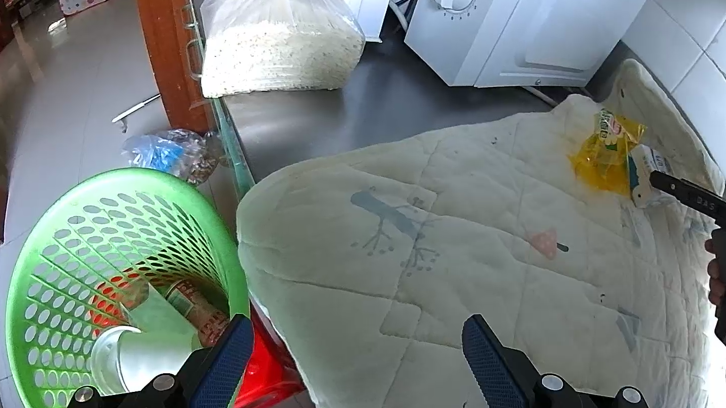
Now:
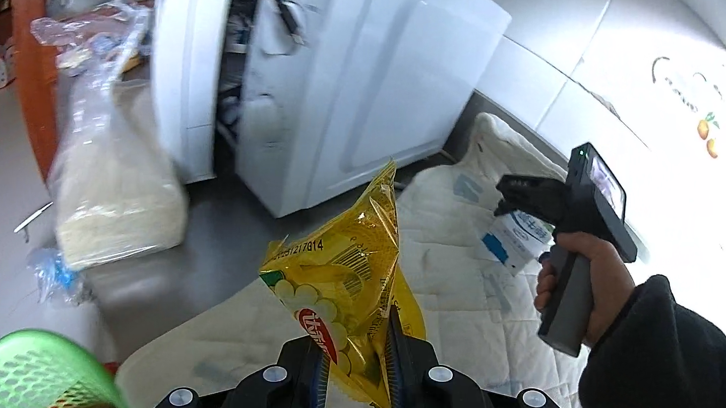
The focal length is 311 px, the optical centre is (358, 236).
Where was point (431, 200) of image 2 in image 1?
[583, 121]
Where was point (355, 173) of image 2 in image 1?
[524, 70]
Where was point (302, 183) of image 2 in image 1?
[480, 58]
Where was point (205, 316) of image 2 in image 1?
[371, 150]
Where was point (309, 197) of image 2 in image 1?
[481, 77]
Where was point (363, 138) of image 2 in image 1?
[538, 34]
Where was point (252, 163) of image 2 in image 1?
[428, 31]
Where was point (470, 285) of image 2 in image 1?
[611, 208]
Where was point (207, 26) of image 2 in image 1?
out of view
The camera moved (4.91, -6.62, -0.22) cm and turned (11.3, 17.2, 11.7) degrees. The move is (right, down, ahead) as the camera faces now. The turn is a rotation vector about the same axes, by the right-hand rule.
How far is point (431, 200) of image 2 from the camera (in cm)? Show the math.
Same point in image 1: (583, 121)
Lens distortion: too large to triangulate
Depth ≈ 34.7 cm
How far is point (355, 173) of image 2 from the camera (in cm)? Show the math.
Same point in image 1: (524, 70)
Lens distortion: too large to triangulate
Depth ≈ 29.3 cm
